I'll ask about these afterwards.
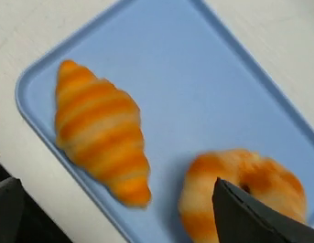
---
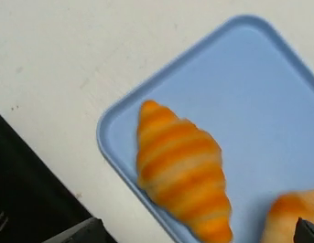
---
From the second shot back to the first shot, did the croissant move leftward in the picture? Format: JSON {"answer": "yes"}
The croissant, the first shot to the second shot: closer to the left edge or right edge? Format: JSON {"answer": "right edge"}
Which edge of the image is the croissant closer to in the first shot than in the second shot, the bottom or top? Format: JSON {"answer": "top"}
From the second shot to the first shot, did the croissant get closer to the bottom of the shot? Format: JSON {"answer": "no"}
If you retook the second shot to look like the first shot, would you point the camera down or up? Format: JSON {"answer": "down"}
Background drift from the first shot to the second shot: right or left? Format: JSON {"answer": "right"}
